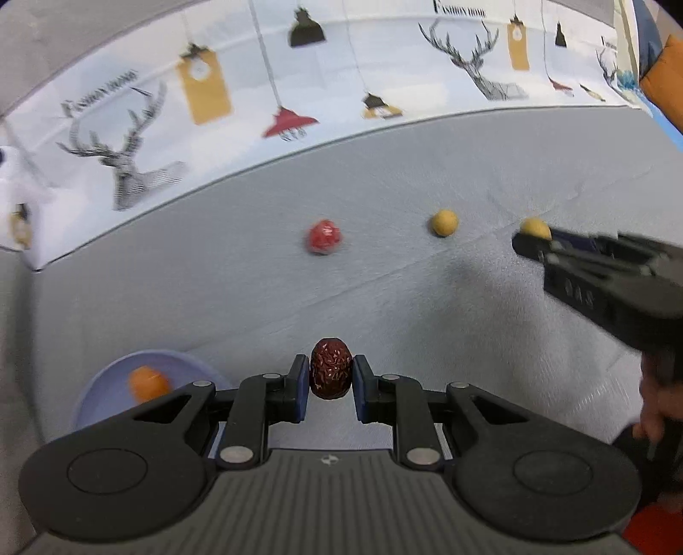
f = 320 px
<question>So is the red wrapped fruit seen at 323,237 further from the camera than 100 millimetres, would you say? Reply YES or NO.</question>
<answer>YES</answer>
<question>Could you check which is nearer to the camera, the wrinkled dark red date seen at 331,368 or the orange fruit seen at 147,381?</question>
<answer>the wrinkled dark red date</answer>
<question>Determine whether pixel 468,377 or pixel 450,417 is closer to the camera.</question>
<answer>pixel 450,417</answer>
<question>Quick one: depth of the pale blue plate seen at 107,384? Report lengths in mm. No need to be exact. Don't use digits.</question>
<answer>two hundred twenty-three millimetres</answer>
